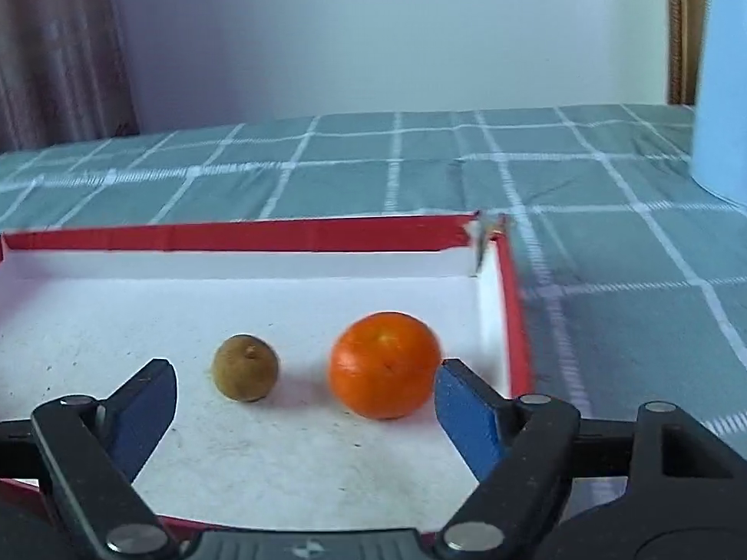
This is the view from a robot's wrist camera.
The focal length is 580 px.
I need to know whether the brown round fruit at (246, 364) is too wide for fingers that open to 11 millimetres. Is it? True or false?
True.

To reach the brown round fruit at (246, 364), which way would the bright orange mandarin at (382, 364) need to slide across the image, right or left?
left

